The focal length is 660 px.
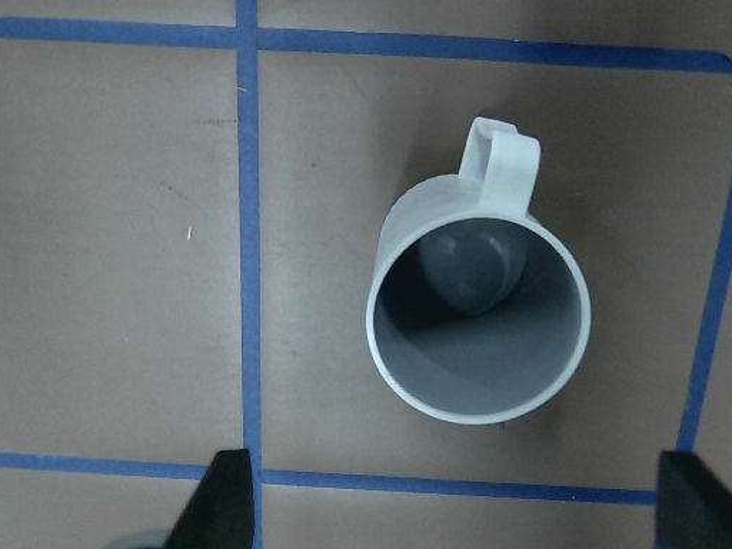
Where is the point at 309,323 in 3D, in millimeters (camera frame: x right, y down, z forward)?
(-30, 26, 351)

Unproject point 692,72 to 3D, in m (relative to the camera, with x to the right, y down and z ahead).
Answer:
(0.152, -0.094, 0.300)

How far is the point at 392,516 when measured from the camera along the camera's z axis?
390 mm

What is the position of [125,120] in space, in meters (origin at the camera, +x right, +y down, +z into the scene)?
(-0.115, -0.074, 0.318)

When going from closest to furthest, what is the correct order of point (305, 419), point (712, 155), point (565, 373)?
1. point (565, 373)
2. point (712, 155)
3. point (305, 419)

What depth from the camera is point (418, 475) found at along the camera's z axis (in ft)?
1.248

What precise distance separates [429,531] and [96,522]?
195mm

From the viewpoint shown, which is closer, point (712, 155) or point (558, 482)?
point (712, 155)

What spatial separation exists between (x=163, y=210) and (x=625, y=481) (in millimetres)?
292

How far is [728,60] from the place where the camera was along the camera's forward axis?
0.298 meters

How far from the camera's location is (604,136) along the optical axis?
12.29 inches

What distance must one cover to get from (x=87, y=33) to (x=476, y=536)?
339 mm

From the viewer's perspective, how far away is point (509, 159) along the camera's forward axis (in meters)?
0.235

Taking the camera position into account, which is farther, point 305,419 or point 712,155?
point 305,419

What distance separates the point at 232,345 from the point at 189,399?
0.042 metres

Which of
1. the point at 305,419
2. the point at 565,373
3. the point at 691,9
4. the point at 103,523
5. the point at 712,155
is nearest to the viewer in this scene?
the point at 565,373

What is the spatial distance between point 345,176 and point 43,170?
0.148m

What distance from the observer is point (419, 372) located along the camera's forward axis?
0.926 ft

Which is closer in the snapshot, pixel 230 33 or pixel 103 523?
pixel 230 33

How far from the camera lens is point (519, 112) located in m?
0.310

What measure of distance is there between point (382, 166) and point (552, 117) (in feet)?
0.276

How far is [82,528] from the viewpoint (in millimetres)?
399

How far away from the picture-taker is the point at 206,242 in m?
0.338
